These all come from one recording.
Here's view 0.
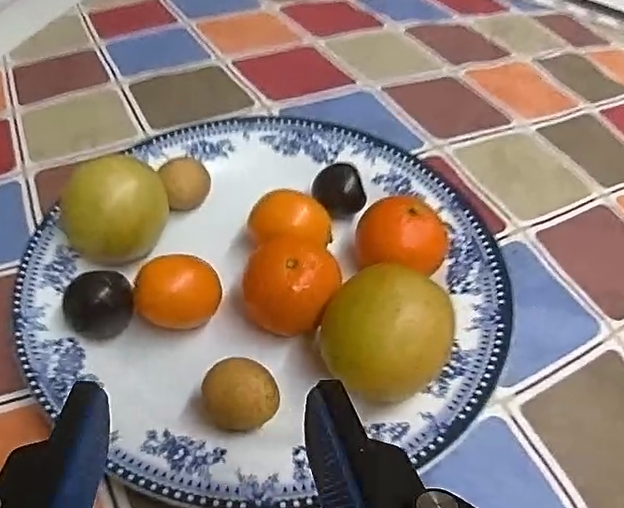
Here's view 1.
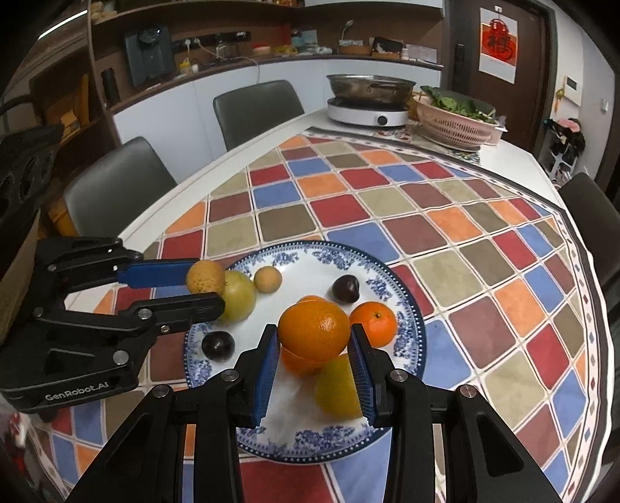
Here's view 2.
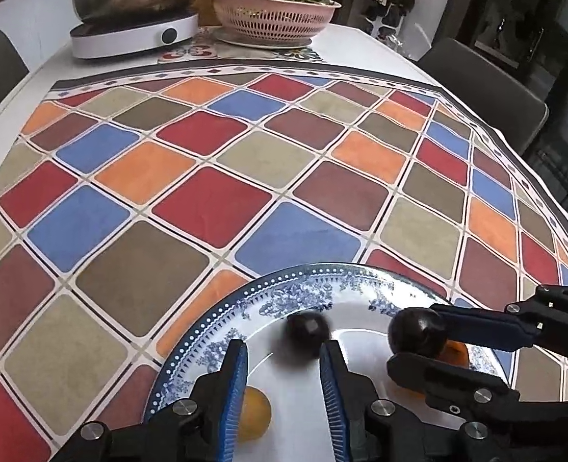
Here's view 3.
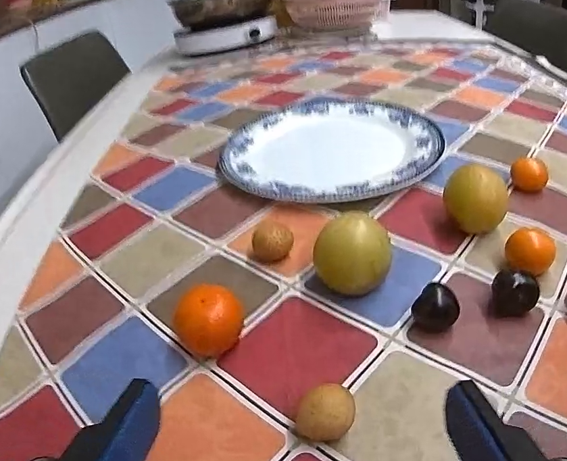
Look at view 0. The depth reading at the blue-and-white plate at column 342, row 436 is 4.0 in.
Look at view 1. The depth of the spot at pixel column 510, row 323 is 7.5 in.
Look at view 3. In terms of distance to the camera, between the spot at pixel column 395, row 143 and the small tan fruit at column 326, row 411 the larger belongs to the spot at pixel column 395, row 143.
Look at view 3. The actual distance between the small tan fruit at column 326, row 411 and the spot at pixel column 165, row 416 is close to 3.5 in.
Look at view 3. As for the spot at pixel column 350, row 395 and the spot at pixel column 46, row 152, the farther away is the spot at pixel column 46, row 152.
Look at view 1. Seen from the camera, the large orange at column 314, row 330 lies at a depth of 4.1 in.
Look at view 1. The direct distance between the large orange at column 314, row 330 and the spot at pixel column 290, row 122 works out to 28.4 in.
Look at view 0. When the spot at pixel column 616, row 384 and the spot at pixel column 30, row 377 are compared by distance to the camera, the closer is the spot at pixel column 30, row 377.
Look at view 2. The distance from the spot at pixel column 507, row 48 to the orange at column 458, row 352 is 114.2 in.
